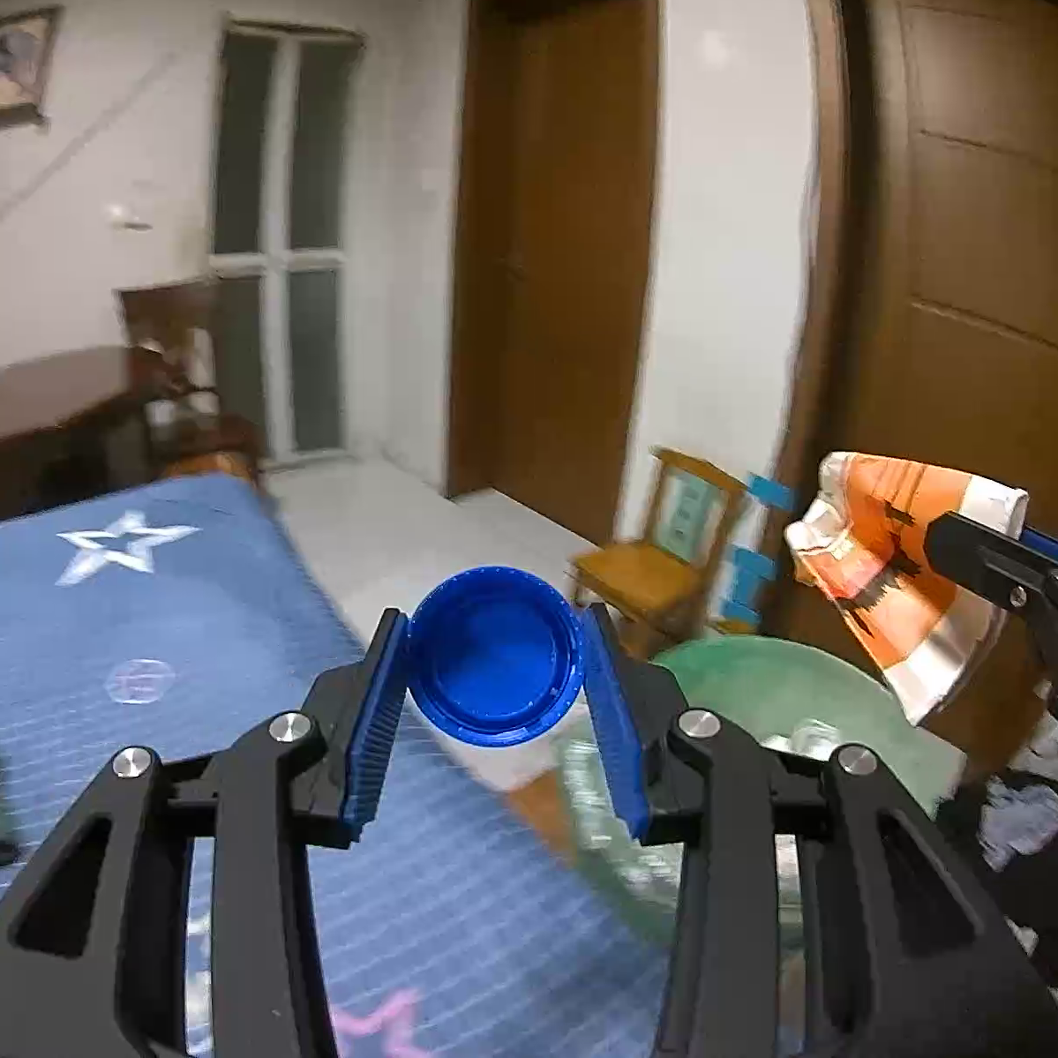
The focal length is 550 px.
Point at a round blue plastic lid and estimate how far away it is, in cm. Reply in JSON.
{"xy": [494, 637], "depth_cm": 12.2}
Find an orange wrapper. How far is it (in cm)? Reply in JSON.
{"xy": [857, 542], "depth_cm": 16.6}
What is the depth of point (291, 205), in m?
2.008
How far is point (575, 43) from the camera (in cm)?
145.6
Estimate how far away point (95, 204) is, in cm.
139.6
